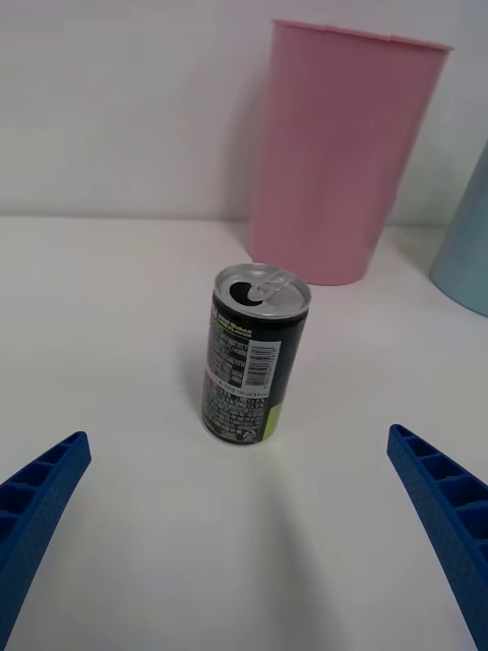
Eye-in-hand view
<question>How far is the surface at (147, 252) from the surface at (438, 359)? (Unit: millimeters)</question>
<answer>about 325 millimeters</answer>
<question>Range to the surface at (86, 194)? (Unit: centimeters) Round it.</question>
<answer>about 50 centimeters</answer>
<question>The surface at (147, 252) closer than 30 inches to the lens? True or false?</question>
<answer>true</answer>
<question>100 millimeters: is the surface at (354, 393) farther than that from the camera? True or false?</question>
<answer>true</answer>
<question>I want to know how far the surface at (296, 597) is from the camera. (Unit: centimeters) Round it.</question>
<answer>about 19 centimeters</answer>
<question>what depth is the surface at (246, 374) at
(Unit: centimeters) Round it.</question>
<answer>about 22 centimeters</answer>
